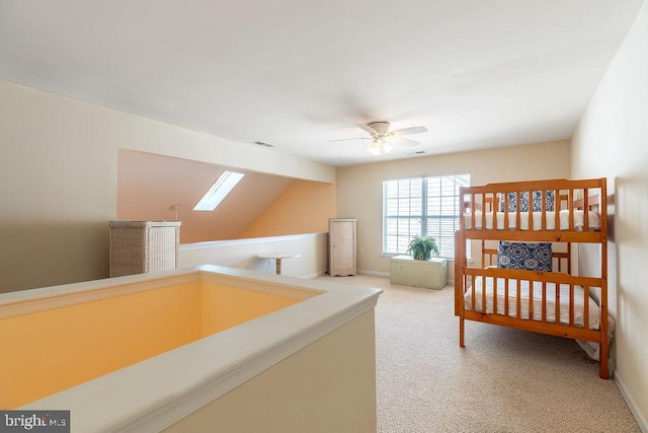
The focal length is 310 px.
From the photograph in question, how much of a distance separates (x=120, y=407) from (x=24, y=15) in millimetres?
2200

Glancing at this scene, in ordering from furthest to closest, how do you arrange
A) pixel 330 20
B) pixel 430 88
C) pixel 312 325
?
pixel 430 88, pixel 330 20, pixel 312 325

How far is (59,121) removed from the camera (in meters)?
2.65

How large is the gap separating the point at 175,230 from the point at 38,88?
1574 millimetres

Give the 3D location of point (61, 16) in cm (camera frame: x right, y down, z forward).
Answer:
(-142, -108, 165)

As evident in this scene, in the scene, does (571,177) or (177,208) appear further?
(177,208)

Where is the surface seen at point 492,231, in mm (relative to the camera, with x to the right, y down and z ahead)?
(1528, 138, 2768)

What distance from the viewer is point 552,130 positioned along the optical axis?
12.6ft

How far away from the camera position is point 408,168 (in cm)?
559

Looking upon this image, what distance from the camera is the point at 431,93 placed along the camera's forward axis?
8.86 feet

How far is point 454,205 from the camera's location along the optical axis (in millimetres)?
5180

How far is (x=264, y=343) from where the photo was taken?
0.77 m

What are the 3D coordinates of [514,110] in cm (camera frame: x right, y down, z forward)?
(196, -109, 313)

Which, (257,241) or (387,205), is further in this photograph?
(387,205)

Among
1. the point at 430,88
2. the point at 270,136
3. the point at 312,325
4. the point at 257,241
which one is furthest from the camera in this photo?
the point at 257,241

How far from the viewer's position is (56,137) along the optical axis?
8.65ft

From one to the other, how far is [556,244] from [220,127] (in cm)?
473

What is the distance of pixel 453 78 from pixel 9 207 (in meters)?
3.65

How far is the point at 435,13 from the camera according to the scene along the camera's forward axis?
1665mm

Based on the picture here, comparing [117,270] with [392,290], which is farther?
[392,290]

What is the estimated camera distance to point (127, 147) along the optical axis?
10.2 ft

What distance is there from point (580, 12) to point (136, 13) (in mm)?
2409

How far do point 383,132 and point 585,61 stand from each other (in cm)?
175
